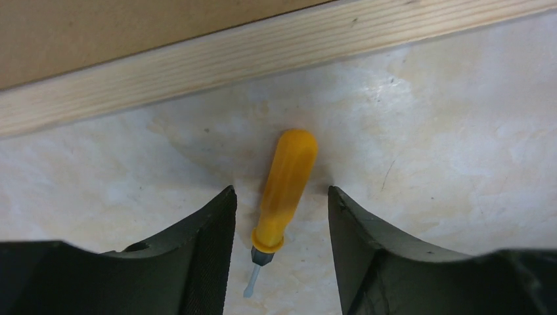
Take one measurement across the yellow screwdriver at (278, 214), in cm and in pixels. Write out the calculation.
Actual span ≈ 1.8 cm
Edge pixels: (260, 209), (292, 218)
Apparent span = sqrt((292 - 260)^2 + (218 - 209)^2) = 33 px
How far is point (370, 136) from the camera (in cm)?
13.1
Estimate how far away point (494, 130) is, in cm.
12.7
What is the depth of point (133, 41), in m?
0.101
